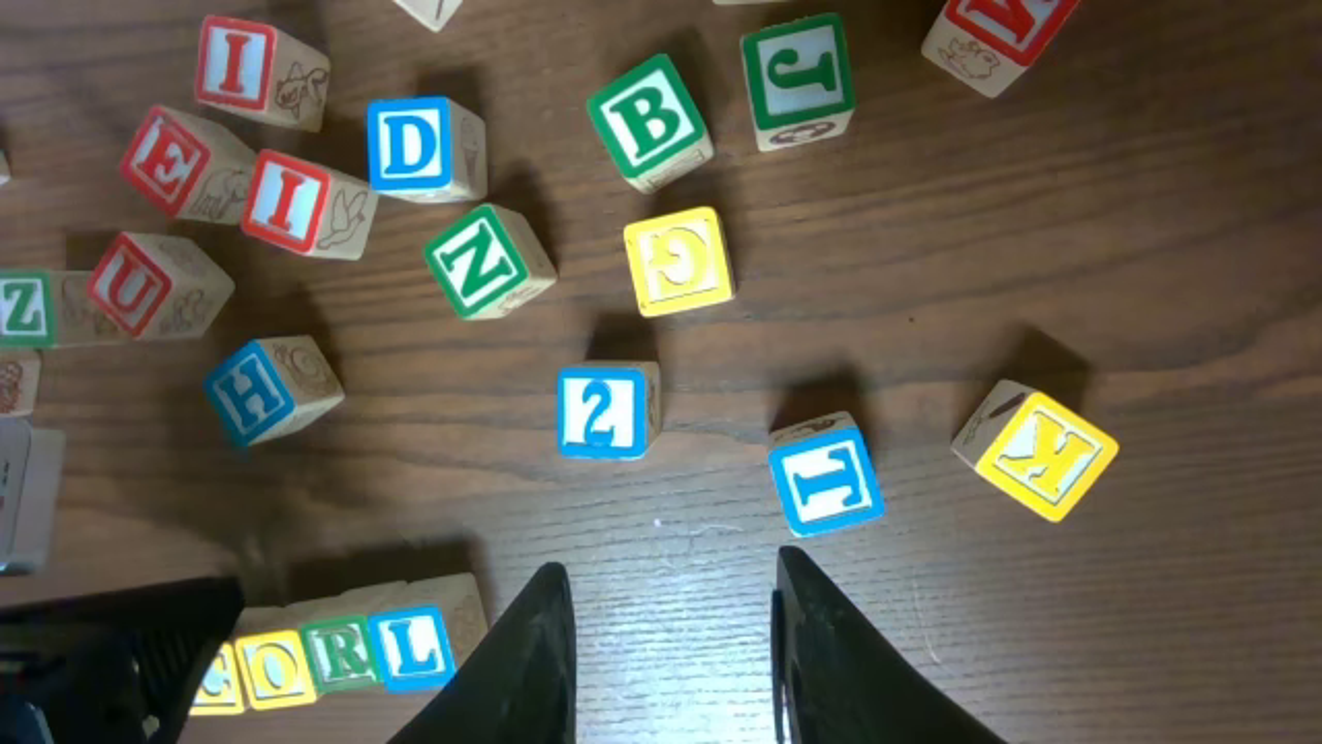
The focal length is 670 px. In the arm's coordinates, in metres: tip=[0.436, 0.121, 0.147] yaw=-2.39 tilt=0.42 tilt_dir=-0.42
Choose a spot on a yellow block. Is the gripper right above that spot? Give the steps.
Yellow block: pixel (676, 240)
Where the gripper would land: (728, 447)
Error right in the picture ≈ -0.014 m
Error up in the picture ≈ 0.070 m
Picture right, in the arm's axes = (cos(yaw), sin(yaw)) = (cos(-2.39), sin(-2.39)) = (-0.731, -0.683)
Picture up, in the arm's axes = (-sin(yaw), cos(yaw)) = (0.683, -0.731)
Move = error right × picture right + error up × picture up = -0.014 × (-0.731, -0.683) + 0.070 × (0.683, -0.731) = (0.058, -0.042) m
Goal = tip + move = (0.436, 0.121) + (0.058, -0.042) = (0.494, 0.079) m
Distance to move = √(0.058² + (-0.042)²) = 0.072 m
Lined up (within 0.02 m)? 0.072 ≥ 0.02, so no
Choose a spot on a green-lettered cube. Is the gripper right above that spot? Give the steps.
Green-lettered cube: pixel (645, 114)
Where the gripper would land: (728, 447)
Error right in the picture ≈ -0.024 m
Error up in the picture ≈ 0.109 m
Picture right, in the arm's axes = (cos(yaw), sin(yaw)) = (cos(-2.39), sin(-2.39)) = (-0.731, -0.683)
Picture up, in the arm's axes = (-sin(yaw), cos(yaw)) = (0.683, -0.731)
Move = error right × picture right + error up × picture up = -0.024 × (-0.731, -0.683) + 0.109 × (0.683, -0.731) = (0.092, -0.063) m
Goal = tip + move = (0.436, 0.121) + (0.092, -0.063) = (0.528, 0.058) m
Distance to move = √(0.092² + (-0.063)²) = 0.112 m
Lined up (within 0.02 m)? 0.112 ≥ 0.02, so no
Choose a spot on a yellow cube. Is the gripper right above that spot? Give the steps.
Yellow cube: pixel (273, 660)
Where the gripper would land: (728, 447)
Error right in the picture ≈ -0.169 m
Error up in the picture ≈ -0.083 m
Picture right, in the arm's axes = (cos(yaw), sin(yaw)) = (cos(-2.39), sin(-2.39)) = (-0.731, -0.683)
Picture up, in the arm's axes = (-sin(yaw), cos(yaw)) = (0.683, -0.731)
Move = error right × picture right + error up × picture up = -0.169 × (-0.731, -0.683) + (-0.083) × (0.683, -0.731) = (0.067, 0.176) m
Goal = tip + move = (0.436, 0.121) + (0.067, 0.176) = (0.503, 0.297) m
Distance to move = √(0.067² + 0.176²) = 0.188 m
Lined up (within 0.02 m)? 0.188 ≥ 0.02, so no
